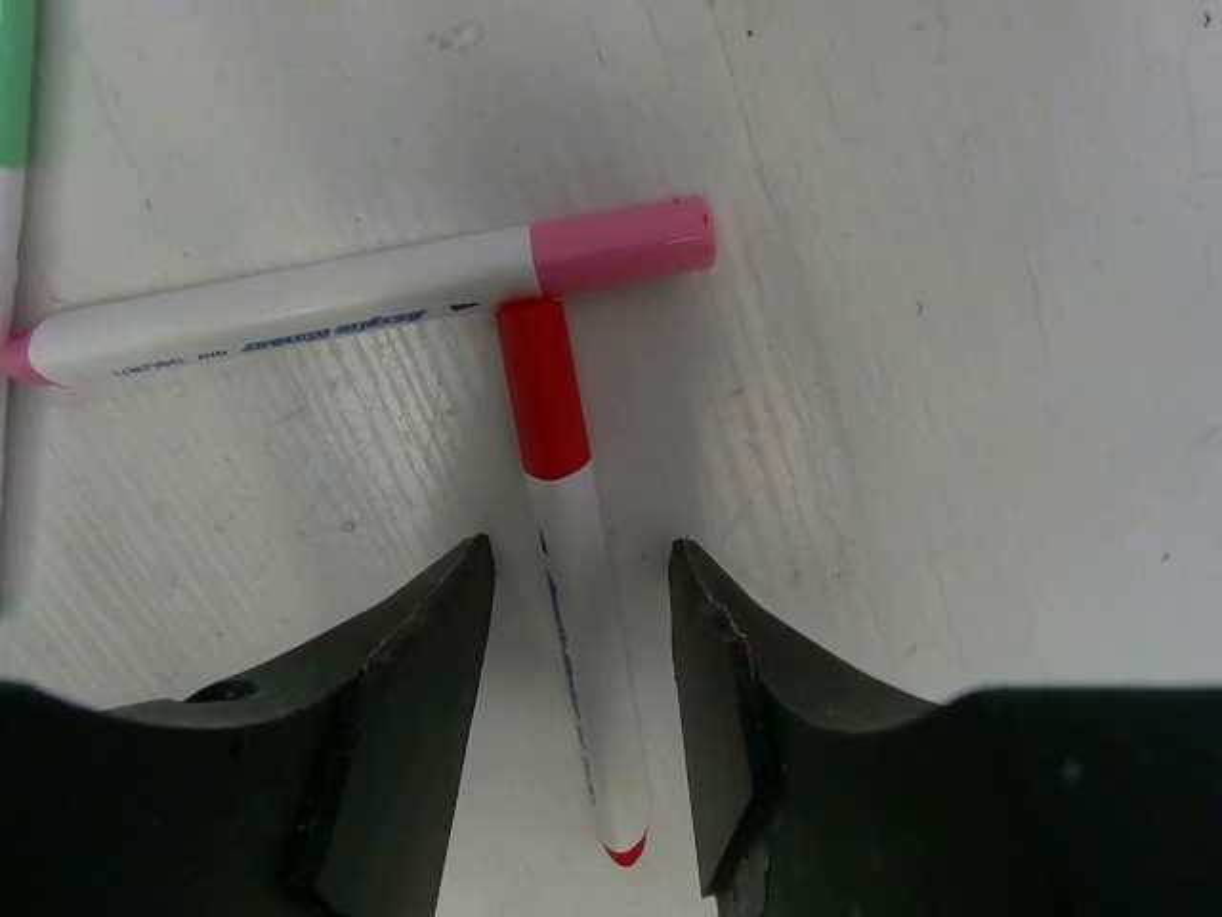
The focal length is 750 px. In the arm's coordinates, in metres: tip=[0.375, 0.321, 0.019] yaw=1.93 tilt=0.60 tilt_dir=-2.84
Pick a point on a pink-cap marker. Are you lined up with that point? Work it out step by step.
Pink-cap marker: at (358, 295)
Spot straight below the gripper: (579, 553)
Gap right in the image ≈ -0.038 m
Gap up in the image ≈ 0.050 m
Image right, in the arm's axes = (cos(yaw), sin(yaw)) = (cos(1.93), sin(1.93)) = (-0.352, 0.936)
Image up, in the arm's axes = (-sin(yaw), cos(yaw)) = (-0.936, -0.352)
Move = gap right × image right + gap up × image up = -0.038 × (-0.352, 0.936) + 0.050 × (-0.936, -0.352) = (-0.033, -0.053) m
Target = tip + move = (0.375, 0.321) + (-0.033, -0.053) = (0.342, 0.268) m
Distance to move = √((-0.033)² + (-0.053)²) = 0.062 m
Lined up (within 0.02 m)? 0.062 ≥ 0.02, so no
